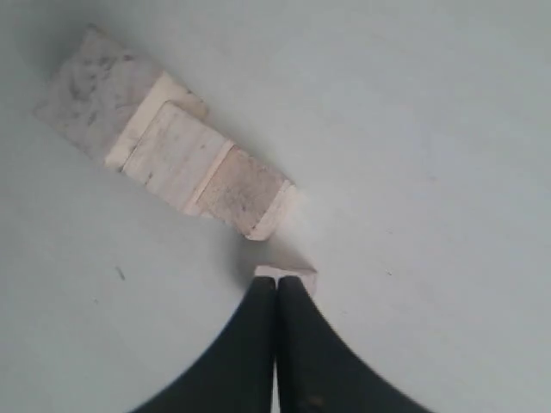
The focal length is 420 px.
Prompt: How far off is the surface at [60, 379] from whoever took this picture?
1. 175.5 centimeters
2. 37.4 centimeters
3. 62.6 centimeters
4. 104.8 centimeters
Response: 2

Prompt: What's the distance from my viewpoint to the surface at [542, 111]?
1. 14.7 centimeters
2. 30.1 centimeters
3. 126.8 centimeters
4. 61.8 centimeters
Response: 2

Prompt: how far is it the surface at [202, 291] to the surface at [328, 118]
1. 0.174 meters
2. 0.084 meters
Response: 1

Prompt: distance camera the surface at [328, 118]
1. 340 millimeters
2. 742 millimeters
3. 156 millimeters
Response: 1

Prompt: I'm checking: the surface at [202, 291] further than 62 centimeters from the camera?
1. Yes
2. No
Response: 2

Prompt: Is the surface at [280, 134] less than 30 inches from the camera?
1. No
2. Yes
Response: 2

